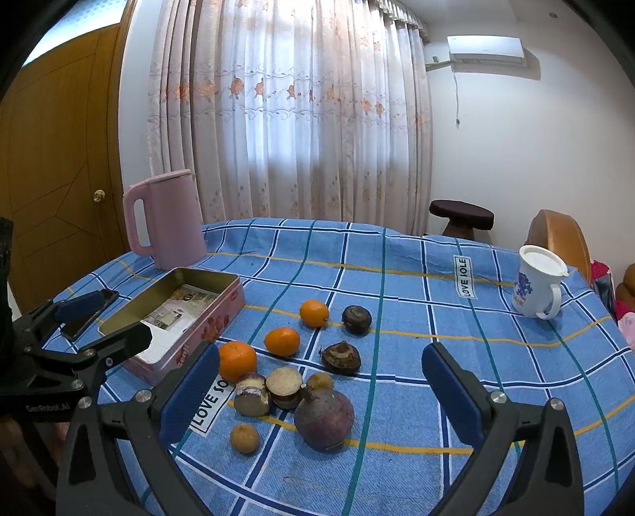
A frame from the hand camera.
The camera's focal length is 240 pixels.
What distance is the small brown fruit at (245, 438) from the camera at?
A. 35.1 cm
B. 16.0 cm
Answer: B.
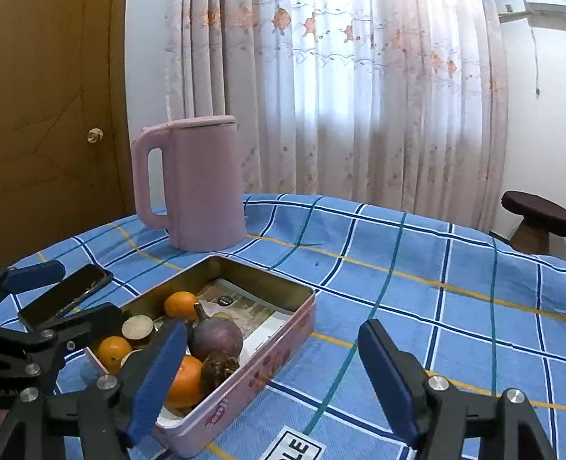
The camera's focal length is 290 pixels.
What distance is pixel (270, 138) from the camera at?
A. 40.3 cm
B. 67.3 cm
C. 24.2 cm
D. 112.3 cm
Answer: D.
